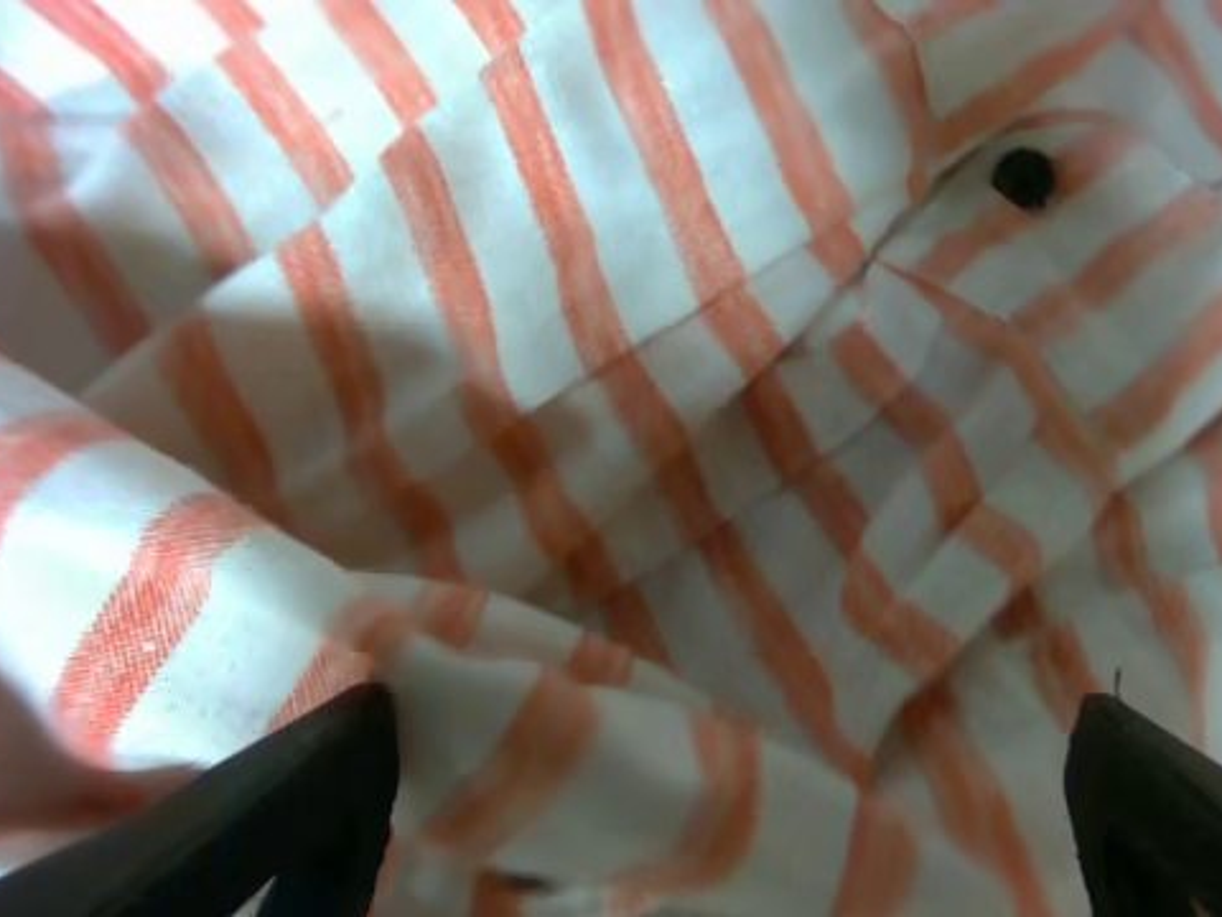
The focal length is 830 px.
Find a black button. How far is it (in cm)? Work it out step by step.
Pixel: (1024, 177)
Opposite edges: (1001, 157), (1051, 195)
Size in the image = sqrt((1051 - 1001)^2 + (195 - 157)^2) = 63 px
Physical size ≈ 1.3 cm
Distance = focal length * physical size / size in the image = 830 * 1.3 / 63 = 17.1 cm
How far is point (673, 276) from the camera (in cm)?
15.9
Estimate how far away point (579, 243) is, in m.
0.158
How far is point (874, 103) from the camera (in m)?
0.162
